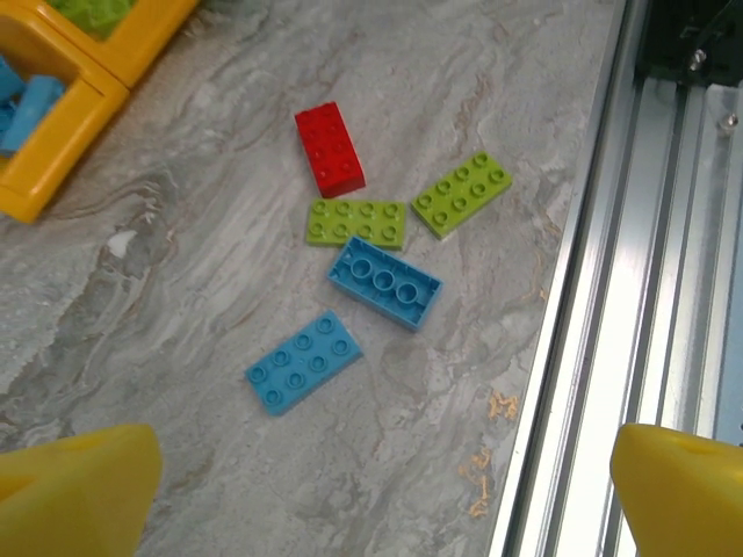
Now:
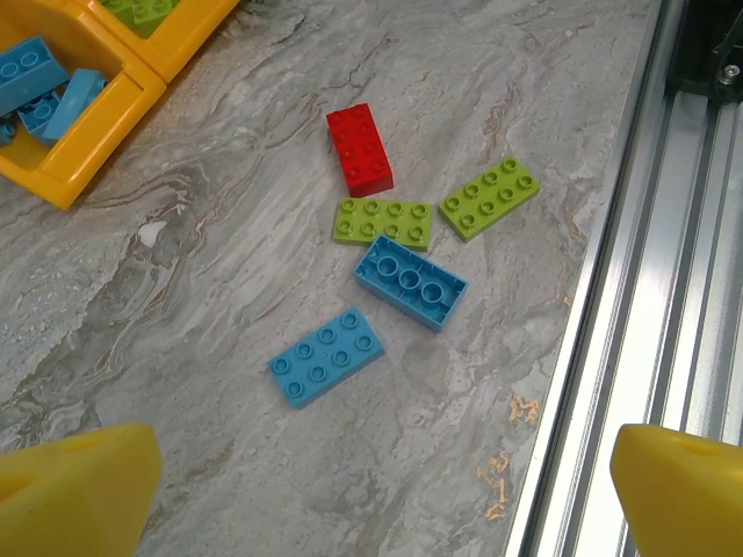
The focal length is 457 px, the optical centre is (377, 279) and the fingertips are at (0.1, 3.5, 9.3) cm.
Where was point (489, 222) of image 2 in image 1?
[462, 218]
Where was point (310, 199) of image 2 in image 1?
[282, 201]
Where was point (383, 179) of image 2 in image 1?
[354, 178]
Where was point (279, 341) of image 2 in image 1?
[256, 348]
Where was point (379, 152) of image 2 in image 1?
[348, 151]
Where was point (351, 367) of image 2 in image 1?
[329, 371]
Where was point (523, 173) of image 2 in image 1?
[494, 167]
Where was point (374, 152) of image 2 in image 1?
[344, 152]
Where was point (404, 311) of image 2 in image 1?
[380, 312]
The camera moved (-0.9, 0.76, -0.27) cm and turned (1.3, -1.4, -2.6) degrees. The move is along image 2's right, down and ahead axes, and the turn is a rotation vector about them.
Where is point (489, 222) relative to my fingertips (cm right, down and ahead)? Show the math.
Same point in image 1: (462, 218)
Lens distortion: small
Without the rotation = (462, 218) rotated by (-1.3, 1.4, 2.6) degrees = (476, 232)
Disparity in x = 476 − 489 = -13 px
Pixels from centre = 476 − 377 = 99 px
Depth = (focal length × move right − pixels from centre × move ahead) ÷ disparity = (457 × (-0.9) − 99 × (-0.27)) ÷ (-13) = (-411.3 − (-26.73)) ÷ (-13) = -384.57 ÷ (-13) = 29.6 cm
Right of the camera = (x − centre x) × depth ÷ focal length = (489 − 377) × 29.6 ÷ 457 = 7.3 cm
Down from the camera = (y − centre y) × depth ÷ focal length = (222 − 279) × 29.6 ÷ 457 = -3.7 cm
Offset = (right, down, depth) − fingertips = (7.3, -3.7, 29.6) − (0.1, 3.5, 9.3) = (7.2, -7.2, 20.3) cm
Between the fingers? no
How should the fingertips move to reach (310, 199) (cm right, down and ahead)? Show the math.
Same point in image 1: (282, 201)
Lens distortion: small
Without the rotation = (282, 201) rotated by (-1.3, 1.4, 2.6) degrees = (297, 208)
Disparity in x = 297 − 310 = -13 px
Pixels from centre = 297 − 377 = -80 px
Depth = (focal length × move right − pixels from centre × move ahead) ÷ disparity = (457 × (-0.9) − (-80) × (-0.27)) ÷ (-13) = (-411.3 − 21.6) ÷ (-13) = -432.9 ÷ (-13) = 33.3 cm
Right of the camera = (x − centre x) × depth ÷ focal length = (310 − 377) × 33.3 ÷ 457 = -4.9 cm
Down from the camera = (y − centre y) × depth ÷ focal length = (199 − 279) × 33.3 ÷ 457 = -5.8 cm
Offset = (right, down, depth) − fingertips = (-4.9, -5.8, 33.3) − (0.1, 3.5, 9.3) = (-5.0, -9.3, 24.0) cm
Between the fingers? no
